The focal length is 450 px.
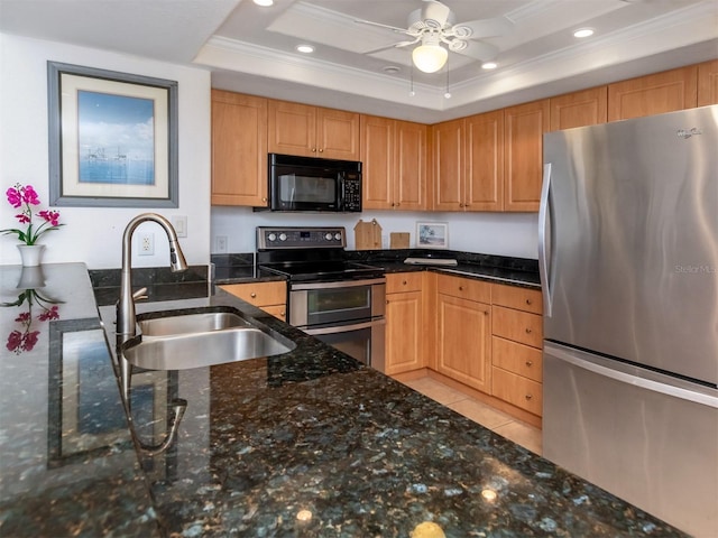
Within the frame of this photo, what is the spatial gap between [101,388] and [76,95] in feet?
6.96

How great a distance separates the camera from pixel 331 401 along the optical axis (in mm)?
898

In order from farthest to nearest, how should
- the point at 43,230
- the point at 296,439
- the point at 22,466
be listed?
1. the point at 43,230
2. the point at 296,439
3. the point at 22,466

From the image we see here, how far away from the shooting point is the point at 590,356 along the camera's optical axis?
7.27 feet

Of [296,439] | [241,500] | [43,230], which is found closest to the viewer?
[241,500]

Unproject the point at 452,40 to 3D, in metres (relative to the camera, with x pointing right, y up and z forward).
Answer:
(0.41, 1.00, 1.99)

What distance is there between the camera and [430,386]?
3523 millimetres

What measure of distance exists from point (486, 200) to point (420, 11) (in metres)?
1.86

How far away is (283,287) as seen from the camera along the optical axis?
2928 mm

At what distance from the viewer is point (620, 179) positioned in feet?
6.64

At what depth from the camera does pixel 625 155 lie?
201 centimetres

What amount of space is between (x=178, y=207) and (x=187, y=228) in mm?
122

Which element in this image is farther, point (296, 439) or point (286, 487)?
point (296, 439)

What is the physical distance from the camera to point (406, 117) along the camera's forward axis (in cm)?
373

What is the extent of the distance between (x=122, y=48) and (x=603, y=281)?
2.58m

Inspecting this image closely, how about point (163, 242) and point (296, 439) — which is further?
point (163, 242)

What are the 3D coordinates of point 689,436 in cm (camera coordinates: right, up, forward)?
(135, -68, 185)

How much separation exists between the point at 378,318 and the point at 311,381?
2.33 metres

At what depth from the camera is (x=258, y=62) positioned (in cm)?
267

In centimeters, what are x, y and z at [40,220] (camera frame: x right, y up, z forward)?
(-155, 24, 222)

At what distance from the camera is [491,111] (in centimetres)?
344

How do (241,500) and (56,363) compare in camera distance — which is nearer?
(241,500)

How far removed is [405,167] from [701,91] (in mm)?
2050
